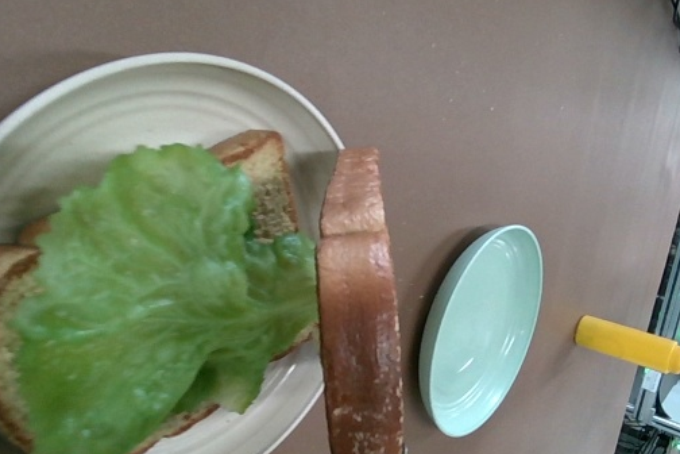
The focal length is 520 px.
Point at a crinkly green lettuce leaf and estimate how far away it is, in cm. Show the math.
Position in the image: (155, 295)
Opposite edges: (12, 350), (305, 235)
Apparent size = sqrt((305 - 12)**2 + (350 - 235)**2) = 315 px
Real size ~ 12.4 cm
Distance = focal length * real size / apparent size = 520 * 12.4 / 315 = 20.5 cm
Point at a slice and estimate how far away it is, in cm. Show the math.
Position in the image: (362, 334)
Opposite edges: (320, 315), (397, 310)
Apparent size = sqrt((397 - 320)**2 + (315 - 310)**2) = 77 px
Real size ~ 1.9 cm
Distance = focal length * real size / apparent size = 520 * 1.9 / 77 = 12.8 cm
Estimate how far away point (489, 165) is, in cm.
44.5
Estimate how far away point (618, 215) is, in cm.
82.9
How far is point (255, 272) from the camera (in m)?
0.223
